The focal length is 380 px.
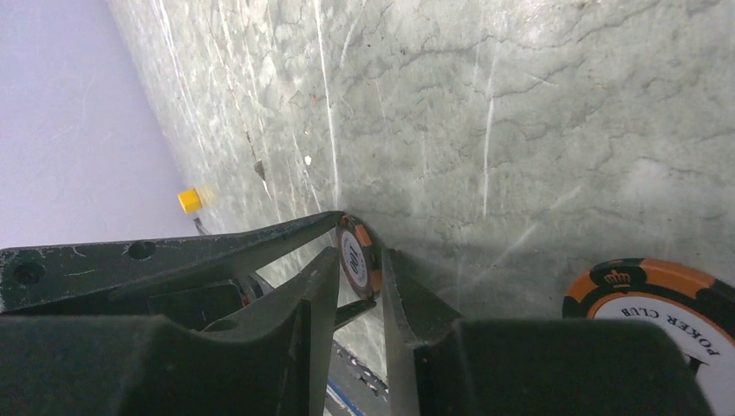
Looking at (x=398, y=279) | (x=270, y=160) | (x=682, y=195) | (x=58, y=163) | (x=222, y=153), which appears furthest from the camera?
(x=58, y=163)

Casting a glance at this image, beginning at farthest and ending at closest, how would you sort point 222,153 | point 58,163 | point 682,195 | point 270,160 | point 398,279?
point 58,163
point 222,153
point 270,160
point 398,279
point 682,195

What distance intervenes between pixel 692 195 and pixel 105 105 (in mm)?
790

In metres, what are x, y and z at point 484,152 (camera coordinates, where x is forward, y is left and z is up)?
(0.093, -0.027, 0.013)

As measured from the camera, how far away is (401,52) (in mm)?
104

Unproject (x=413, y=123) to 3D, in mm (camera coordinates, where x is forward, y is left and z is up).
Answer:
(111, -12, 24)

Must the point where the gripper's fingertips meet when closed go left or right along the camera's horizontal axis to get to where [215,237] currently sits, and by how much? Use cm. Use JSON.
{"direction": "left", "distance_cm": 6.0}

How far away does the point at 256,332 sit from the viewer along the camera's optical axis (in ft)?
0.22

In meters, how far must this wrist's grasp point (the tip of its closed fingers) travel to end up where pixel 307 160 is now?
0.06

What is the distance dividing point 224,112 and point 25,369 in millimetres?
272

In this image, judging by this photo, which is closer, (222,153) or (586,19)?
(586,19)

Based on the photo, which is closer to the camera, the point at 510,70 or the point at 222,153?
the point at 510,70

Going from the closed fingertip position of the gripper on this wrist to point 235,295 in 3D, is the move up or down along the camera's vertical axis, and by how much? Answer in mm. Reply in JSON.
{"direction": "down", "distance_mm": 27}

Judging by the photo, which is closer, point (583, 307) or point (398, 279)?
point (583, 307)

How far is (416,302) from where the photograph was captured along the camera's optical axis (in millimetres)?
88

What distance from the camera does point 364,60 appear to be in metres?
0.12

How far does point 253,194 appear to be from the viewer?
29.7cm

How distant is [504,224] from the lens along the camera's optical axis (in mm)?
97

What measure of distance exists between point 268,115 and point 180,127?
0.33 meters

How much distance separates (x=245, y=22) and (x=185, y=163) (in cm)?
44.0

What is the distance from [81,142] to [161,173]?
0.422 feet

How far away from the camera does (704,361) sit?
67 mm

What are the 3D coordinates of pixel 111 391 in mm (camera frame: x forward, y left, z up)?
(30, 21, -15)

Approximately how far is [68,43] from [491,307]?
78.1 centimetres

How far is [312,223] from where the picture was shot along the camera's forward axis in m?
0.16

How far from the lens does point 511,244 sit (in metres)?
0.10

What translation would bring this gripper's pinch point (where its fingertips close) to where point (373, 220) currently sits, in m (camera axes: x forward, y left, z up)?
(0.004, -0.005, 0.013)
